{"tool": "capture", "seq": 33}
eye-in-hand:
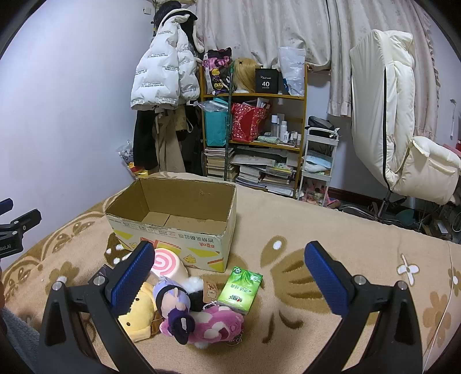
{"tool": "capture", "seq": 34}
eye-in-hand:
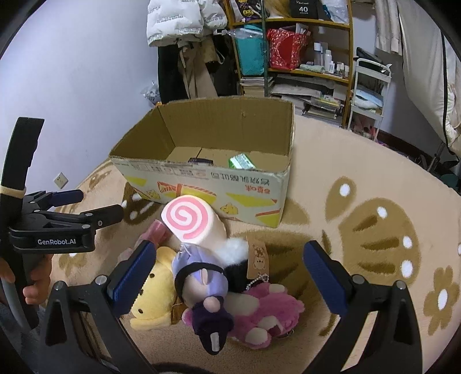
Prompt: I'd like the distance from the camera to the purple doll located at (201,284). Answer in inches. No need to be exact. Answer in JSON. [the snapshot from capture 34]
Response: {"result_in": 5}

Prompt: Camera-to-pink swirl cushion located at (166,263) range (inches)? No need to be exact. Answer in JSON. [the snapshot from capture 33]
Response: {"result_in": 10}

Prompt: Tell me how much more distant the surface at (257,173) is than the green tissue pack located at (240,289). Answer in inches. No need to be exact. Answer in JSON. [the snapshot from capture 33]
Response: {"result_in": 38}

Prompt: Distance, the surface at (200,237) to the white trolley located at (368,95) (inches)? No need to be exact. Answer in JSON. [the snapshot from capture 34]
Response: {"result_in": 42}

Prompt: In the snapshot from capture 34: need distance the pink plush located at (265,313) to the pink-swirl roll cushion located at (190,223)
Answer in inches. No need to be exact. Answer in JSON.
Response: {"result_in": 5}

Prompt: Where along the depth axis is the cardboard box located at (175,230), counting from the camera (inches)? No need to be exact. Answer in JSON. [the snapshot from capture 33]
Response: {"result_in": 10}

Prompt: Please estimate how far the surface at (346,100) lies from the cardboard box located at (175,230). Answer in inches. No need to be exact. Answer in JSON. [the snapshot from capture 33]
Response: {"result_in": 44}

